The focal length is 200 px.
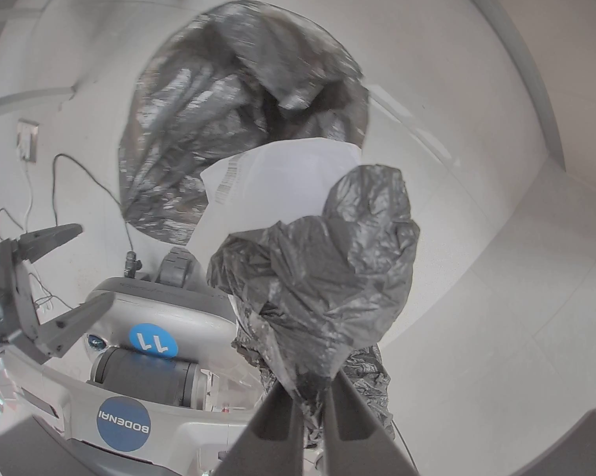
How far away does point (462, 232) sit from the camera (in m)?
0.584

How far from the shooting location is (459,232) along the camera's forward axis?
0.582m

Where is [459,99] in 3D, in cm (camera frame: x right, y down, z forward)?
(40.3, -36.7, 37.3)

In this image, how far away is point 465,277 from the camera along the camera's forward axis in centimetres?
69.7

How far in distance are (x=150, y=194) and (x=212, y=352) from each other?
0.308 metres

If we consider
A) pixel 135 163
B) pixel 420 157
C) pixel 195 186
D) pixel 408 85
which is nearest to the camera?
pixel 135 163

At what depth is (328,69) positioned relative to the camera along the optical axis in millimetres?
159

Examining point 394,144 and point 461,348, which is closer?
point 394,144

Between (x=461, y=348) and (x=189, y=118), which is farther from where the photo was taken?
(x=461, y=348)

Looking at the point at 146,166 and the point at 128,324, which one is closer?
the point at 146,166

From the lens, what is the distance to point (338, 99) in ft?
0.590

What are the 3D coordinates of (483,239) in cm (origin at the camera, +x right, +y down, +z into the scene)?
(72.7, -0.8, 61.7)

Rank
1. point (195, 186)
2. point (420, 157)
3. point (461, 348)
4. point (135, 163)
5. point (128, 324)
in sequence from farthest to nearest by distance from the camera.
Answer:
point (461, 348) → point (420, 157) → point (128, 324) → point (195, 186) → point (135, 163)

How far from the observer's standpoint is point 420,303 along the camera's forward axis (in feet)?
2.419

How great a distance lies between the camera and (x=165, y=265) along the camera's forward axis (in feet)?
1.335

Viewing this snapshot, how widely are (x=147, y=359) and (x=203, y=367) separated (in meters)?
0.115

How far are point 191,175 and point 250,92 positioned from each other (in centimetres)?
10.9

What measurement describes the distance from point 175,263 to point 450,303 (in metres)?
1.014

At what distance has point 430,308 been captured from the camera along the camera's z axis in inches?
30.37

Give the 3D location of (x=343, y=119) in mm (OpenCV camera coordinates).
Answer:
(43, -118, 183)

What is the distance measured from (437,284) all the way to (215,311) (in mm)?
793

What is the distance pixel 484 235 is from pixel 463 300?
0.282 meters

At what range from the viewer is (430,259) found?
2.031 feet
